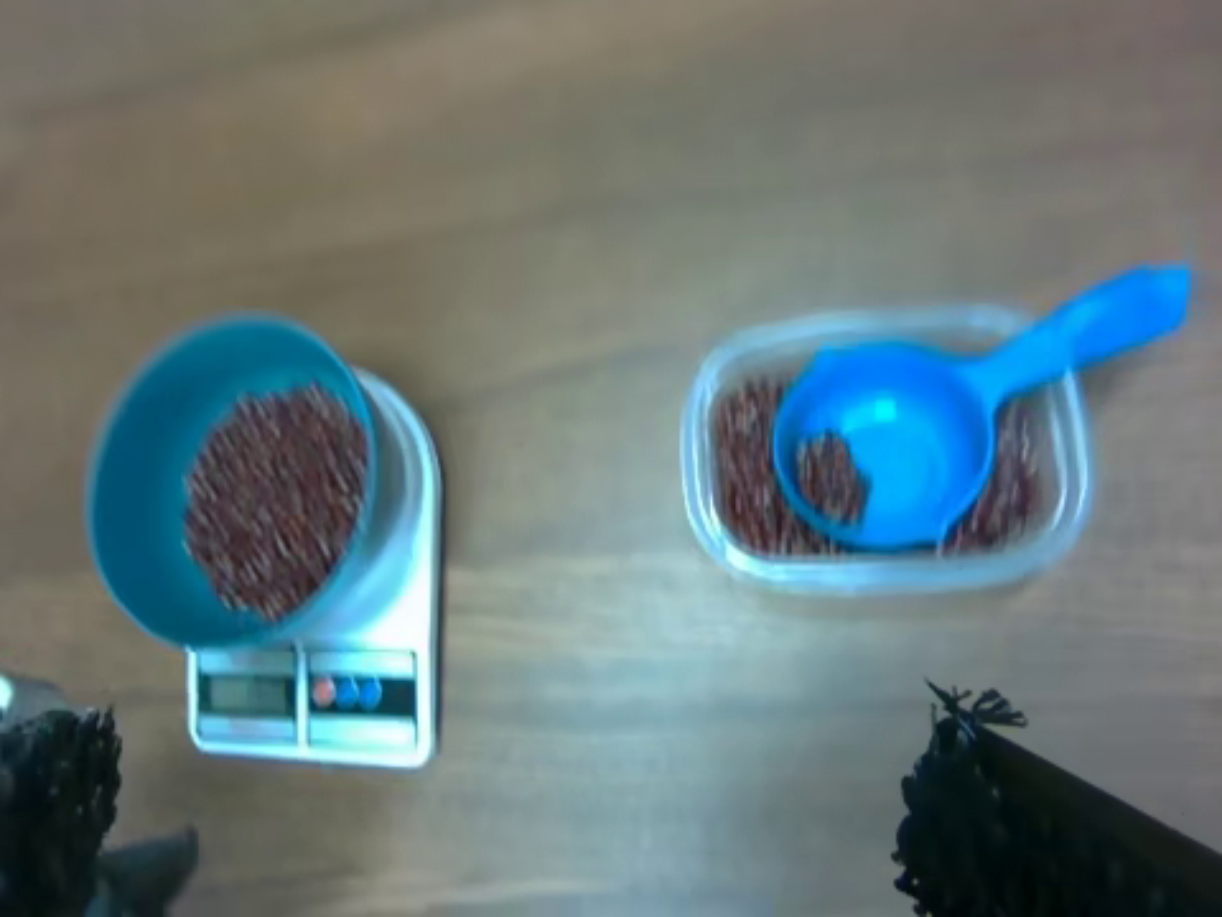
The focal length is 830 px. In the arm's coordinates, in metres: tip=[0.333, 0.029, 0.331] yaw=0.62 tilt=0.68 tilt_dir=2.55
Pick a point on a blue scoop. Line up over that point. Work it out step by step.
Blue scoop: at (905, 396)
Where the gripper would land: (711, 653)
Gap right in the image: about 0.094 m
Gap up in the image: about 0.117 m
Image right, in the arm's axes = (cos(yaw), sin(yaw)) = (cos(0.62), sin(0.62)) = (0.814, 0.581)
Image up, in the arm's axes = (-sin(yaw), cos(yaw)) = (-0.581, 0.814)
Move = gap right * image right + gap up * image up = 0.094 * (0.814, 0.581) + 0.117 * (-0.581, 0.814) = (0.009, 0.150) m
Goal = tip + move = (0.333, 0.029) + (0.009, 0.150) = (0.342, 0.179) m
Length of the move = sqrt(0.009^2 + 0.150^2) = 0.150 m
Lined up already (within 0.02 m)? 0.150 >= 0.02, so no
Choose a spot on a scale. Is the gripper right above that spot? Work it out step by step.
Scale: at (322, 699)
Where the gripper would land: (711, 653)
Gap right in the image: about -0.211 m
Gap up in the image: about -0.027 m
Image right, in the arm's axes = (cos(yaw), sin(yaw)) = (cos(0.62), sin(0.62)) = (0.814, 0.581)
Image up, in the arm's axes = (-sin(yaw), cos(yaw)) = (-0.581, 0.814)
Move = gap right * image right + gap up * image up = -0.211 * (0.814, 0.581) + (-0.027) * (-0.581, 0.814) = (-0.156, -0.145) m
Goal = tip + move = (0.333, 0.029) + (-0.156, -0.145) = (0.177, -0.116) m
Length of the move = sqrt((-0.156)^2 + (-0.145)^2) = 0.213 m
Lined up (within 0.02 m)? 0.213 >= 0.02, so no
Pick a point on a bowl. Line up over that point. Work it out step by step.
Bowl: at (250, 355)
Where the gripper would land: (711, 653)
Gap right in the image: about -0.234 m
Gap up in the image: about 0.157 m
Image right, in the arm's axes = (cos(yaw), sin(yaw)) = (cos(0.62), sin(0.62)) = (0.814, 0.581)
Image up, in the arm's axes = (-sin(yaw), cos(yaw)) = (-0.581, 0.814)
Move = gap right * image right + gap up * image up = -0.234 * (0.814, 0.581) + 0.157 * (-0.581, 0.814) = (-0.282, -0.008) m
Goal = tip + move = (0.333, 0.029) + (-0.282, -0.008) = (0.051, 0.021) m
Length of the move = sqrt((-0.282)^2 + (-0.008)^2) = 0.282 m
Lined up already (within 0.02 m)? 0.282 >= 0.02, so no
